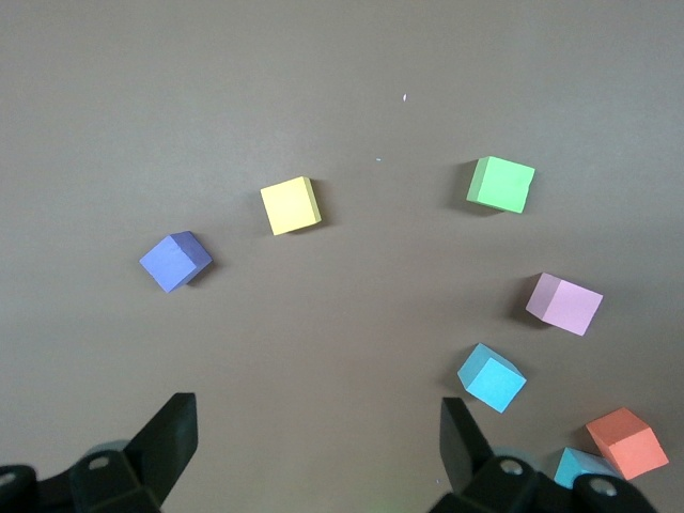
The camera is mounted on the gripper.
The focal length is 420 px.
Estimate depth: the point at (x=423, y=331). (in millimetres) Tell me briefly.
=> The camera is 622 mm from the point at (x=423, y=331).
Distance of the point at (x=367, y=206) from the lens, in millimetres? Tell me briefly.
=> It's 599 mm away.
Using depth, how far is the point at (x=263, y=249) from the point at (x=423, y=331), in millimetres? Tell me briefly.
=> Straight line: 269 mm.
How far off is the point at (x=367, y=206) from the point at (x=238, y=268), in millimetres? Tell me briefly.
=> Straight line: 213 mm.
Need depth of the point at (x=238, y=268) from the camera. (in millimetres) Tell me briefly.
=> 624 mm, roughly.
